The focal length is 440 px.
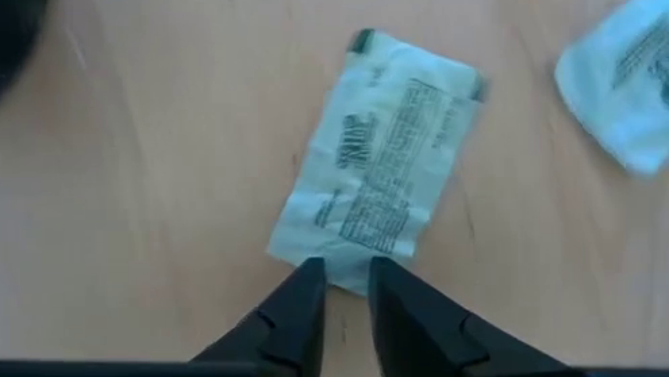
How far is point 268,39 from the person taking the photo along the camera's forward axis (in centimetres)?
10.9

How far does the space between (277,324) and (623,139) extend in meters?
0.09

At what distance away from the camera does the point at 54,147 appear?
112mm

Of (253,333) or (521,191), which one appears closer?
(253,333)

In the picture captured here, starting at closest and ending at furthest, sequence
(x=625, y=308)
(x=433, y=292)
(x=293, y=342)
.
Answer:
(x=293, y=342) < (x=433, y=292) < (x=625, y=308)

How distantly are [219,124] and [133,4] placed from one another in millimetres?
39

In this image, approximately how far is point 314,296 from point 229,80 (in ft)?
0.20

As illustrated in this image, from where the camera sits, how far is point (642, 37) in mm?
104

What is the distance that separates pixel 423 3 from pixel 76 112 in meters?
0.09

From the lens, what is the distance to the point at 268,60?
109 millimetres

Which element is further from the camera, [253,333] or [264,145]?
[264,145]

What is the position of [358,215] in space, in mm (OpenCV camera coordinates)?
(6, 7, 109)

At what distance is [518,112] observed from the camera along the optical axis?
0.11 m

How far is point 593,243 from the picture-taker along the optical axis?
10.6cm

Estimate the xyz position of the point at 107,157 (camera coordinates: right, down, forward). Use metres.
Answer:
(-0.060, -0.008, 0.112)

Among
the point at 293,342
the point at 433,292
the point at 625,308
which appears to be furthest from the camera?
the point at 625,308

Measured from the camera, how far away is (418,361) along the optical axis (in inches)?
2.93

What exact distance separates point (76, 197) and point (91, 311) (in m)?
0.03

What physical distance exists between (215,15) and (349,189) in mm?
55

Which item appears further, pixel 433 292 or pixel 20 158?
pixel 20 158

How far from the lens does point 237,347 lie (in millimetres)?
62

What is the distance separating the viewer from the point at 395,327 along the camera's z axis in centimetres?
8.7

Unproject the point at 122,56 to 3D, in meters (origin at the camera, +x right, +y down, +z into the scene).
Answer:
(-0.055, -0.034, 0.111)
